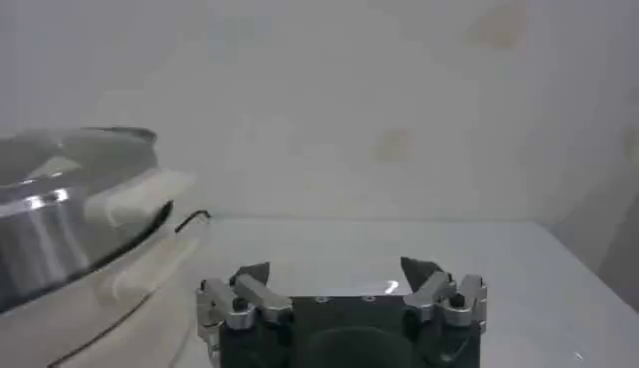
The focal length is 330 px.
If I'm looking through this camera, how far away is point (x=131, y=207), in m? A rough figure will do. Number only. 0.23
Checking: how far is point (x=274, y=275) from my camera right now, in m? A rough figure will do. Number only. 0.47
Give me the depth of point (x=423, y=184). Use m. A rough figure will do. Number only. 0.58
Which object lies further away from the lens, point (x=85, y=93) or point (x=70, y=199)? point (x=85, y=93)
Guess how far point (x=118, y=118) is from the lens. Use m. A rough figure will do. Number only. 0.61
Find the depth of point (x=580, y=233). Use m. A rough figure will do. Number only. 0.58
